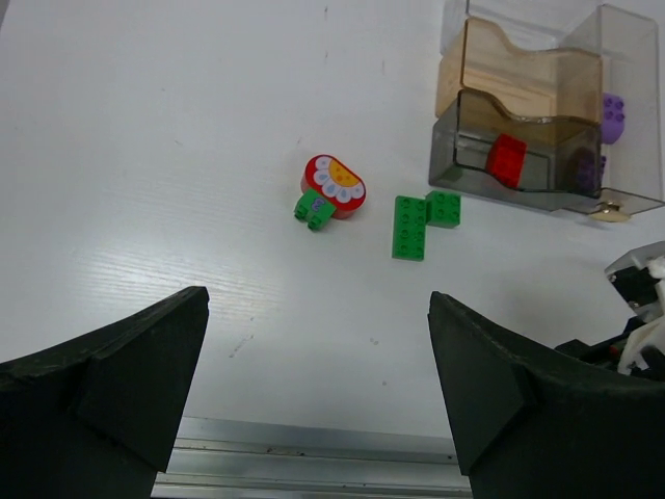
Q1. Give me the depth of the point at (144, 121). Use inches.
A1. 15.2

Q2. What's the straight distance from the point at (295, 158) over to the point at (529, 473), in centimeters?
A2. 36.8

